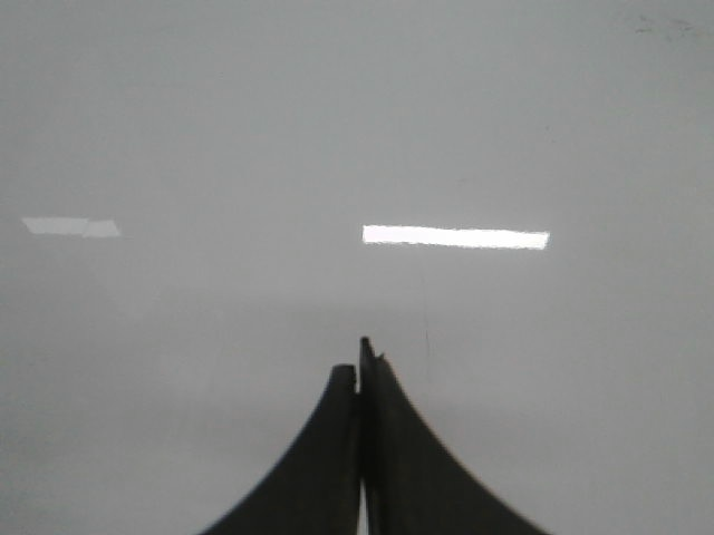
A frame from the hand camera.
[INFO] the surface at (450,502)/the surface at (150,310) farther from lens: surface at (150,310)
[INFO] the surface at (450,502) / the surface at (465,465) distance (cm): 27.6
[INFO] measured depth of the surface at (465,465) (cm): 32.1
